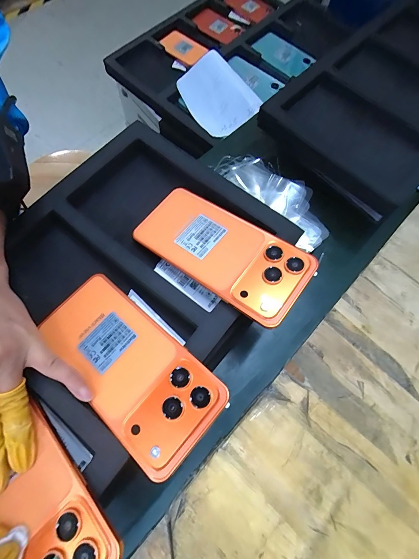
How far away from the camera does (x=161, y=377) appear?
0.210 metres

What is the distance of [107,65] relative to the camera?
0.726m

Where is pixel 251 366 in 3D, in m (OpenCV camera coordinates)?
(0.051, 0.108, 0.351)

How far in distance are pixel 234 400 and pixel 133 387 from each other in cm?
16.4

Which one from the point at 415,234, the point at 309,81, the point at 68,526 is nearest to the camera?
the point at 68,526

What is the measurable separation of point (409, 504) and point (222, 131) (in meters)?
0.665

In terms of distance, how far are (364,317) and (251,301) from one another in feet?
0.749

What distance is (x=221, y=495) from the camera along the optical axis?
0.299 metres

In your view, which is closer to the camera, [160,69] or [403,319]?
[403,319]

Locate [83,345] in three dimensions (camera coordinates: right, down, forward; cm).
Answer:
(-10.4, 5.4, 23.4)

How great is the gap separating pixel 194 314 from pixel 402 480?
0.307 metres

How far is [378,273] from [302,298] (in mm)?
121

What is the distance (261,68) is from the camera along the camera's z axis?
811mm

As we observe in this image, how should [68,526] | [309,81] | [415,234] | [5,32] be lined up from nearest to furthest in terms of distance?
[68,526]
[5,32]
[415,234]
[309,81]

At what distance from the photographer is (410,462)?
0.323 m

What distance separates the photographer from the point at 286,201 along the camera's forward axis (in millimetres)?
437

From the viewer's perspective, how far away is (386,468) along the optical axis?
318mm

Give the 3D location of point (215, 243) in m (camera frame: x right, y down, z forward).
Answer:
(0.006, -0.033, 0.263)

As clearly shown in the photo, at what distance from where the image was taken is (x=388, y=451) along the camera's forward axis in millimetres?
326

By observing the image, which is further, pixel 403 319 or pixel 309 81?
pixel 309 81

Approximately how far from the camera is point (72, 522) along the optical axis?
0.600 feet

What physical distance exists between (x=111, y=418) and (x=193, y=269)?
0.427ft

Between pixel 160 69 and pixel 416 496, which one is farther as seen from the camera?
pixel 160 69
